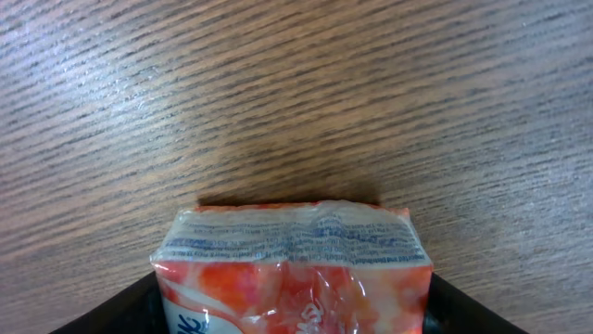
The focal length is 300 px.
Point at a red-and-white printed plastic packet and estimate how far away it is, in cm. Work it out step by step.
Pixel: (308, 268)
Edges: (155, 267), (432, 267)
Size in the image = 432 − 155 = 277 px
Physical size ≈ 6.8 cm
Depth = focal length × physical size ÷ size in the image = 300 × 6.8 ÷ 277 = 7.4 cm
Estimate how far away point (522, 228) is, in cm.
10.2
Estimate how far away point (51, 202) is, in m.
0.104
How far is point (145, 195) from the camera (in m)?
0.102
